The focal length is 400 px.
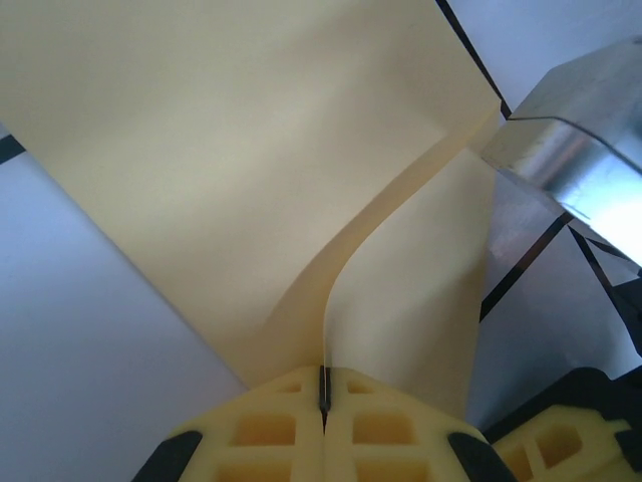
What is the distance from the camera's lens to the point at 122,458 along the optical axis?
0.08 meters

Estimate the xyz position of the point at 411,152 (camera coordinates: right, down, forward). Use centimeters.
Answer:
(2.6, -2.6, 11.1)

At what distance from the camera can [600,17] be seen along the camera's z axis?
146 mm

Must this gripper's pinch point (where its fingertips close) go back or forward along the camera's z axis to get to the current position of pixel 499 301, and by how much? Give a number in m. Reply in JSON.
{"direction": "forward", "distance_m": 0.026}

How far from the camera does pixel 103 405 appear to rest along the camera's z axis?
0.08 metres

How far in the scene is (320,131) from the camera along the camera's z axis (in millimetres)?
101

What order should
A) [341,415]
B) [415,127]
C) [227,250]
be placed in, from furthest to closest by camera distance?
1. [415,127]
2. [227,250]
3. [341,415]

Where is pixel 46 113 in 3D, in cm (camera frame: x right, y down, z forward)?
(-5.5, -2.6, 7.9)

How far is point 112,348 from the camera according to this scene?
8.1cm

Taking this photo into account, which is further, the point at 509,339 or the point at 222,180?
the point at 509,339

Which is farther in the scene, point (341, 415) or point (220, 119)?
point (220, 119)

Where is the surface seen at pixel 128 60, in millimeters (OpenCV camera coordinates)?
(-41, -39, 85)

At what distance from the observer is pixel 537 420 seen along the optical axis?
0.324 feet

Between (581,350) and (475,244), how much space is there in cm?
5.6

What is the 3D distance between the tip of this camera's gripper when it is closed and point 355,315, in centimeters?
1.9

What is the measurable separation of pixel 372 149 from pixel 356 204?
0.02 meters

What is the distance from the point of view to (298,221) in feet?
0.32

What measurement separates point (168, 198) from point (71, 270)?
2.4cm

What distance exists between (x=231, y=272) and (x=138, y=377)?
29 millimetres

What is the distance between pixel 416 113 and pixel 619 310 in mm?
101

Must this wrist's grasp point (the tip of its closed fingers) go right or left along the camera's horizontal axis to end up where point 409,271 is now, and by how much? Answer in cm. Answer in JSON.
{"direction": "right", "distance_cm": 2.3}

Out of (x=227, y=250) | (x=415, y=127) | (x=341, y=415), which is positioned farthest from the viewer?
(x=415, y=127)

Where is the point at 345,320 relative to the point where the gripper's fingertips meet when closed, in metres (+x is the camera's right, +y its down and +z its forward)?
(0.005, -0.015, 0.006)

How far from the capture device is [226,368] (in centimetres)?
8.9

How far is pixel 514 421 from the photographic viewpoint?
0.343 ft

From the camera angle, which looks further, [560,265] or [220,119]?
[560,265]

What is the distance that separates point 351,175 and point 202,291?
4.7 centimetres
